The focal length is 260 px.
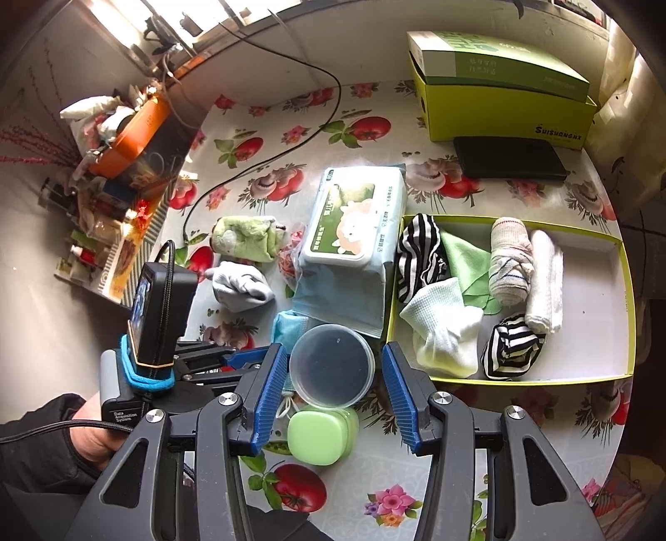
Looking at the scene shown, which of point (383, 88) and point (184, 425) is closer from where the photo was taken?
point (184, 425)

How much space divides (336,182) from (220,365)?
0.721 ft

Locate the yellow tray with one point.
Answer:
[624,291]

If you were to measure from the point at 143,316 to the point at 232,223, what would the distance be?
22.7cm

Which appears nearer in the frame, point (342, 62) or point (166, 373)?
point (166, 373)

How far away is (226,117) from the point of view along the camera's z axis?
0.459m

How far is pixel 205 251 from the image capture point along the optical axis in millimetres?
384

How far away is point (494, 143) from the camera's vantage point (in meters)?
0.263

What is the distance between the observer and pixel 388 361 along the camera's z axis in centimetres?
10.7

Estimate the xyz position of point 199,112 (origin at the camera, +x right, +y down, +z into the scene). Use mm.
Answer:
(-343, -439, 484)

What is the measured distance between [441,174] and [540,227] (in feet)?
0.471

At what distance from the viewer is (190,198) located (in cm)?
44.2

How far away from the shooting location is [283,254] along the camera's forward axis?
28.1 cm

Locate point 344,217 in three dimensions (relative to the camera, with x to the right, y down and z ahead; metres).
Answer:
(0.011, -0.060, 0.229)

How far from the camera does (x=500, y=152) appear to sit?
0.839ft

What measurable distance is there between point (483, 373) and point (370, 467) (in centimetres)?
14.2

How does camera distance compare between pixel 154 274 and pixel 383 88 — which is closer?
pixel 154 274

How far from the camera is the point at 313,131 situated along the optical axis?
0.399m
